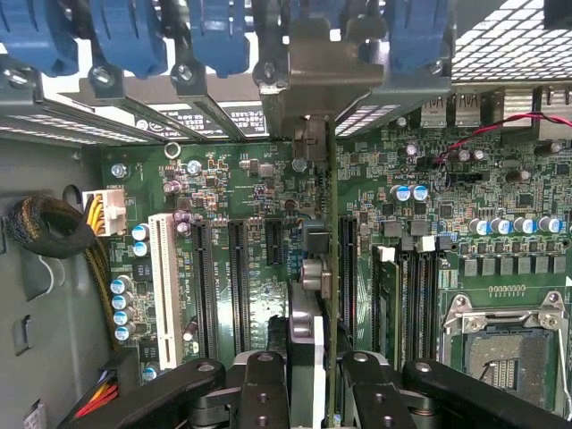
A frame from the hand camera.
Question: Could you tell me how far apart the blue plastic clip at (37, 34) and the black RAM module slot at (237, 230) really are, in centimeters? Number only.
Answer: 13.4

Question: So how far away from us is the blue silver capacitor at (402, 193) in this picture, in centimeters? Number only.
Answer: 18.9

